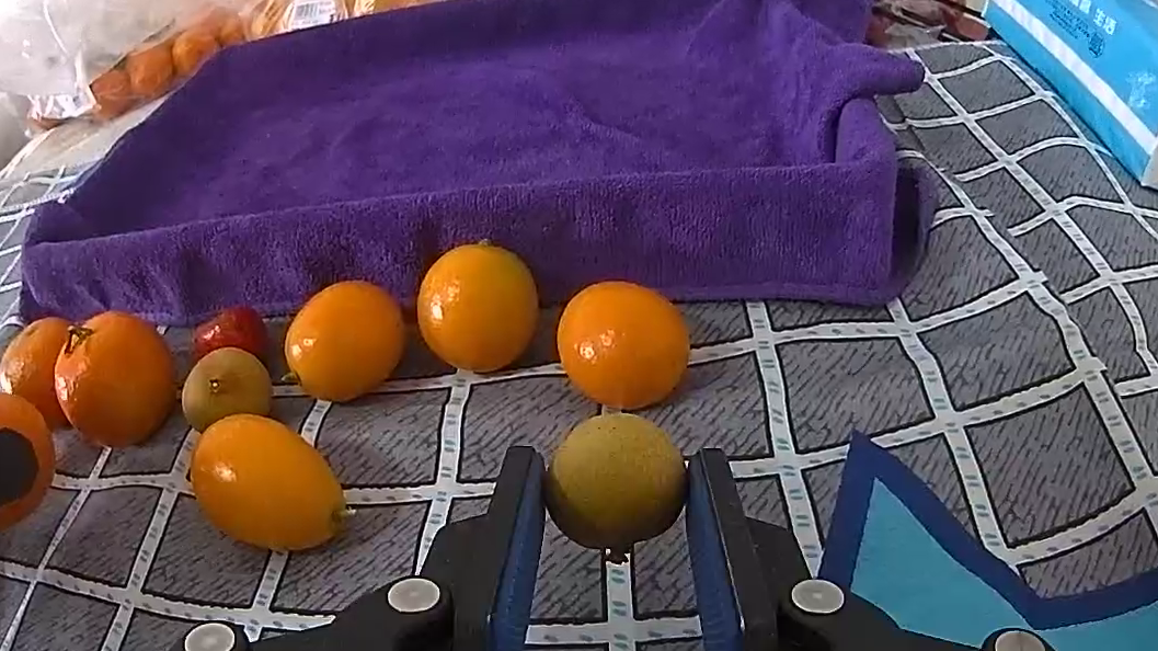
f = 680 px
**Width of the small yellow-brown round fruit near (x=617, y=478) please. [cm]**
2.4cm

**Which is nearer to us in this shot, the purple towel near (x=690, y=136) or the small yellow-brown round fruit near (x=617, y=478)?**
the small yellow-brown round fruit

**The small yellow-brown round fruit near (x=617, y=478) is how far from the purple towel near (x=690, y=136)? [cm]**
18.4cm

